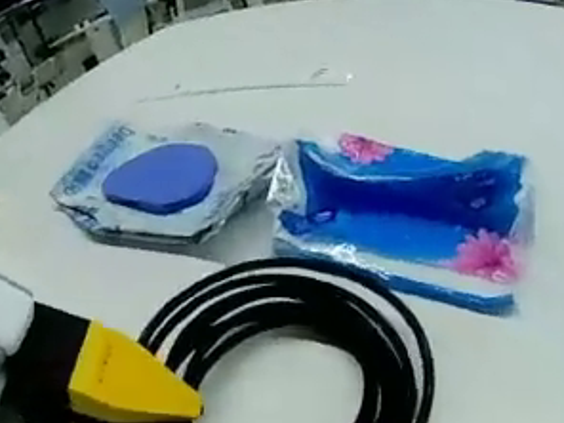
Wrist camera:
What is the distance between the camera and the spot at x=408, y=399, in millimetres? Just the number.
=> 126
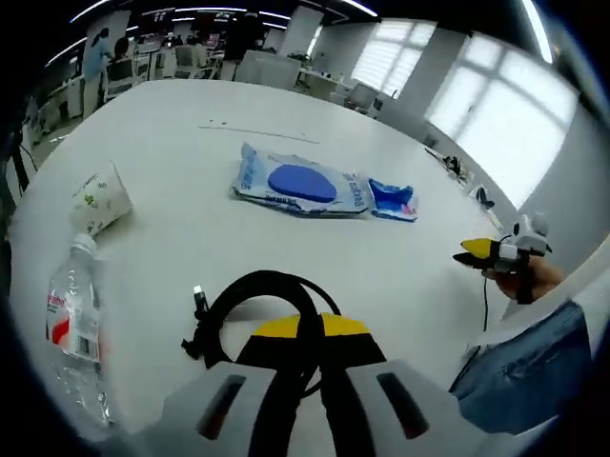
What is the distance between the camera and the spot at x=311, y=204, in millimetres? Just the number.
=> 286
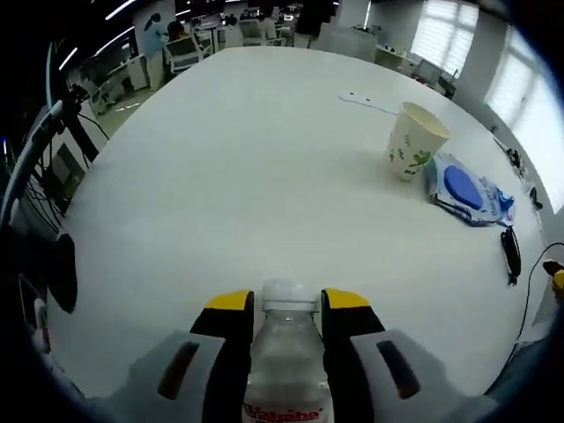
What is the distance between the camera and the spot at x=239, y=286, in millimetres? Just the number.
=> 127
